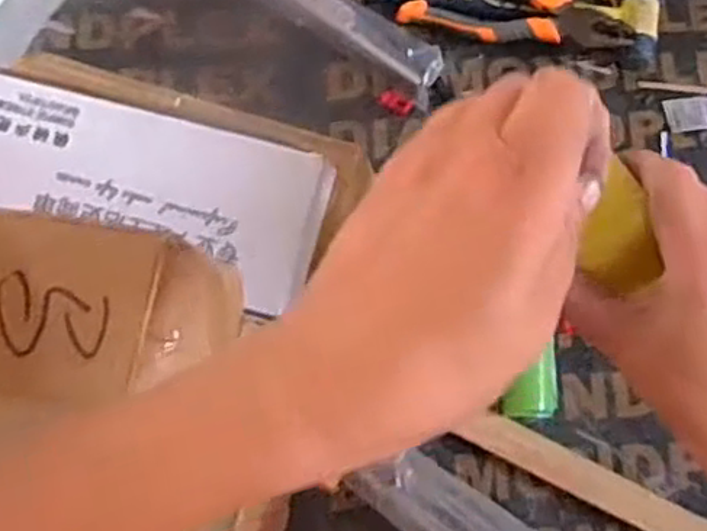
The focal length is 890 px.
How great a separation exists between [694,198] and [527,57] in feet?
1.331

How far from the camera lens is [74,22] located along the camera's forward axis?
30.62 inches

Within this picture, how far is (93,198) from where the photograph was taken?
0.507 meters

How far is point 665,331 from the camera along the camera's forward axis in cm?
36.4

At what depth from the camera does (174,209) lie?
0.498 m

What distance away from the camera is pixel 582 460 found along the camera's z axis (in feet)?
2.116

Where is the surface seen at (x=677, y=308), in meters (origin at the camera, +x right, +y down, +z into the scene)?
(0.134, 0.018, 0.357)

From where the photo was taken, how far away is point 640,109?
0.718 metres

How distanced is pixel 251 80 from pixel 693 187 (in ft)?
1.538

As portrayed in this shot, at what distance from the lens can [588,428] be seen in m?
0.659

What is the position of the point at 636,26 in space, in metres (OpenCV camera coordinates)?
(0.239, -0.201, 0.712)

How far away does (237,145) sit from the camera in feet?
1.602

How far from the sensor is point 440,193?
25.5cm

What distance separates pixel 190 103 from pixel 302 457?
349mm

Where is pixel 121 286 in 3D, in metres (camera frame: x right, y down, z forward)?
(-0.087, 0.007, 0.359)
